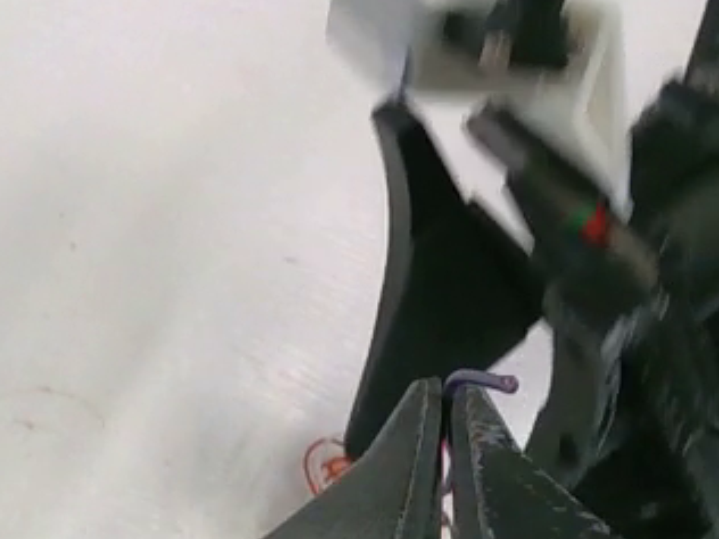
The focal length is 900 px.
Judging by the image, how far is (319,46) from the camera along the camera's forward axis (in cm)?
51.2

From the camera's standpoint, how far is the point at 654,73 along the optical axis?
1.881ft

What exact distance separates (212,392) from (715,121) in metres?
0.266

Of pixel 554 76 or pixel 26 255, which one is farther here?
pixel 26 255

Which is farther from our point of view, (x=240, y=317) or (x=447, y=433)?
(x=240, y=317)

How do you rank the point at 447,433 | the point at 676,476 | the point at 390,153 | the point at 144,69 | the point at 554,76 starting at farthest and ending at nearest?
1. the point at 144,69
2. the point at 390,153
3. the point at 676,476
4. the point at 554,76
5. the point at 447,433

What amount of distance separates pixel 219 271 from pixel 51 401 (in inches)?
3.79

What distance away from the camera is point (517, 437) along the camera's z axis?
1.468ft

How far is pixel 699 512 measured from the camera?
0.762ft

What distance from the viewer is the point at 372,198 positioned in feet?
1.576

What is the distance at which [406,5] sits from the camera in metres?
0.183

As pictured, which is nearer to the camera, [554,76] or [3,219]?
[554,76]

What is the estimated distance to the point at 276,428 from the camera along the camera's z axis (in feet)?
1.370

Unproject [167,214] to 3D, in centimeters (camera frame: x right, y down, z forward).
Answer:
(-9.2, -2.6, 44.7)

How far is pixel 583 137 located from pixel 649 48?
0.428 m

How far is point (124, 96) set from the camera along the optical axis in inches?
18.43

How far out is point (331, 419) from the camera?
0.426m

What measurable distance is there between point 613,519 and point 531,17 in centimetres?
13.3

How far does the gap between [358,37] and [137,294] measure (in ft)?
0.838

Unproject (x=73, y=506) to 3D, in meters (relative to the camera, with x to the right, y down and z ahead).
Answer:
(-0.118, 0.099, 0.383)

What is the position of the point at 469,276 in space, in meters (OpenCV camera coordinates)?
(0.035, 0.002, 0.282)

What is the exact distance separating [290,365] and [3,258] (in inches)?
5.39

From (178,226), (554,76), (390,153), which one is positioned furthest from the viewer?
(178,226)
